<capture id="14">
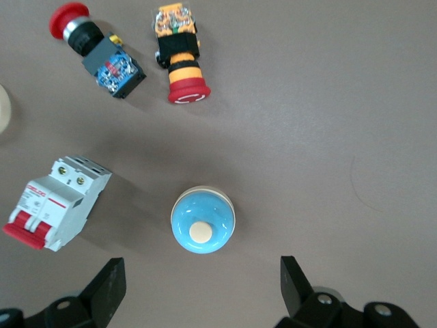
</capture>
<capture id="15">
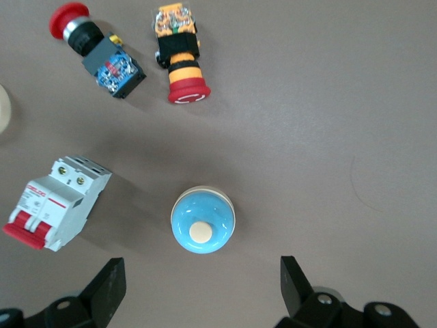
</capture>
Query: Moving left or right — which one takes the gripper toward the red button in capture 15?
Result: left
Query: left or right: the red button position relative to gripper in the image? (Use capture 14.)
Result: left
